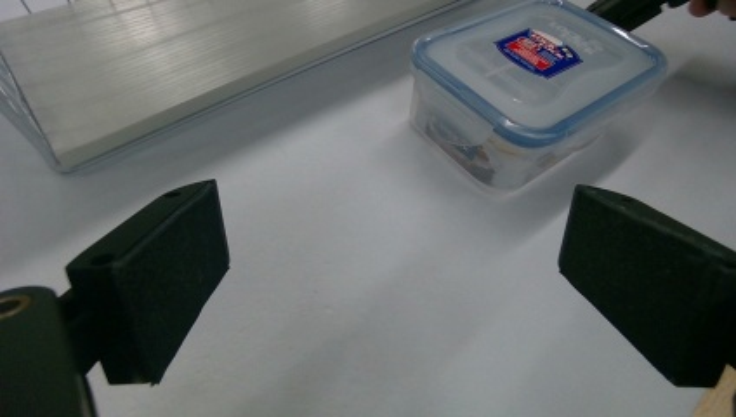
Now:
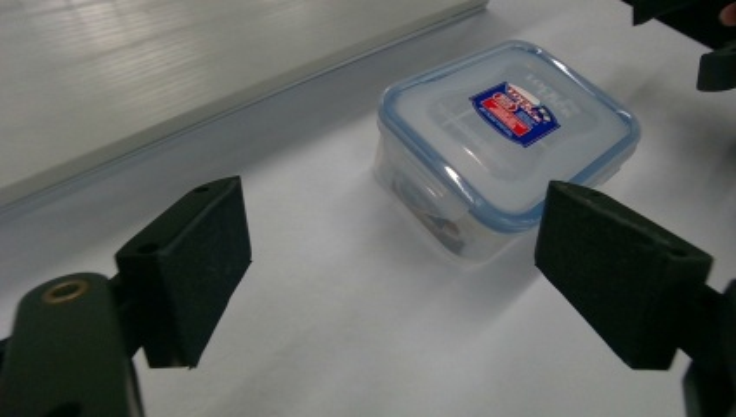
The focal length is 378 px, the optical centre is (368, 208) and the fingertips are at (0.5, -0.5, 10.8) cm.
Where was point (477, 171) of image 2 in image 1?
[502, 98]
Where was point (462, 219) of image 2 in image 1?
[488, 141]
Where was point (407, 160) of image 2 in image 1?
[437, 95]
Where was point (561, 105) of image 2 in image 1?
[584, 45]
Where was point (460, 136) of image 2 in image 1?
[486, 71]
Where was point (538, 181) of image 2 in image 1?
[562, 104]
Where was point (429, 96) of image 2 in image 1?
[457, 42]
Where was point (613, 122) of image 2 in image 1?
[638, 57]
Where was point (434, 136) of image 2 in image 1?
[461, 72]
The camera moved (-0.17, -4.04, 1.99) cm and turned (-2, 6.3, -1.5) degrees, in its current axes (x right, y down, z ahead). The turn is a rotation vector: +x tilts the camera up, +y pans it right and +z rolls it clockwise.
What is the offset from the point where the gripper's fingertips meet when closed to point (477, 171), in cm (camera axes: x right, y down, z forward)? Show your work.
In image 1: (502, 98)
Lens distortion: small
With the camera's turn undone = (502, 98) rotated by (2, -6.3, 1.5) degrees = (461, 90)
Shift in y = 90 - 171 = -81 px
Pixels from centre = 90 - 208 = -118 px
Depth = (focal length * move down - pixels from centre * move ahead) / shift = (378 * (-4.04) - (-118) * 1.99) / (-81) = (-1527.12 - (-234.82)) / (-81) = -1292.3 / (-81) = 16.0 cm
Right of the camera = (x - centre x) * depth / focal length = (477 - 368) * 16.0 / 378 = 4.6 cm
Down from the camera = (y - centre y) * depth / focal length = (171 - 208) * 16.0 / 378 = -1.6 cm
Offset = (right, down, depth) - fingertips = (4.6, -1.6, 16.0) - (0.5, -0.5, 10.8) = (4.1, -1.1, 5.2) cm
Between the fingers? no
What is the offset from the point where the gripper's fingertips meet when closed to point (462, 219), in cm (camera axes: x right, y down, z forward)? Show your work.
In image 1: (488, 141)
Lens distortion: small
With the camera's turn undone = (488, 141) rotated by (2, -6.3, 1.5) degrees = (446, 132)
Shift in y = 132 - 219 = -87 px
Pixels from centre = 132 - 208 = -76 px
Depth = (focal length * move down - pixels from centre * move ahead) / shift = (378 * (-4.04) - (-76) * 1.99) / (-87) = (-1527.12 - (-151.24)) / (-87) = -1375.88 / (-87) = 15.8 cm
Right of the camera = (x - centre x) * depth / focal length = (462 - 368) * 15.8 / 378 = 3.9 cm
Down from the camera = (y - centre y) * depth / focal length = (219 - 208) * 15.8 / 378 = 0.5 cm
Offset = (right, down, depth) - fingertips = (3.9, 0.5, 15.8) - (0.5, -0.5, 10.8) = (3.4, 1.0, 5.0) cm
Between the fingers? no
